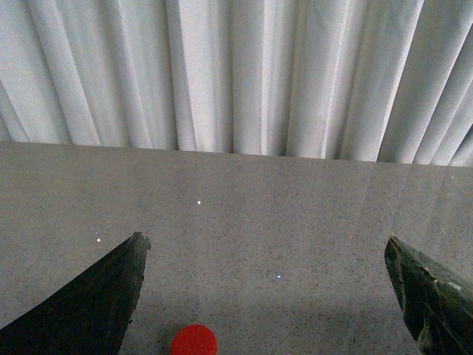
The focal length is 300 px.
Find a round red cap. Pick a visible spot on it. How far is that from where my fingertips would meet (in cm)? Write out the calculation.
Where the fingertips would meet: pixel (262, 244), depth ~ 10.2 cm
Round red cap: pixel (194, 342), depth ~ 23.5 cm
Ahead = object depth - fingertip depth = 23.5 - 10.2 = 13.3 cm
Right of the fingertips ~ -4.3 cm
Down from the fingertips ~ 10.7 cm
Total distance = sqrt(ahead**2 + right**2 + down**2) = sqrt(13.3**2 + (-4.3)**2 + 10.7**2) = 17.6 cm
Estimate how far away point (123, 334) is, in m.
0.087
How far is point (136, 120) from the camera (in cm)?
67.7
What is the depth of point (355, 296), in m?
0.361
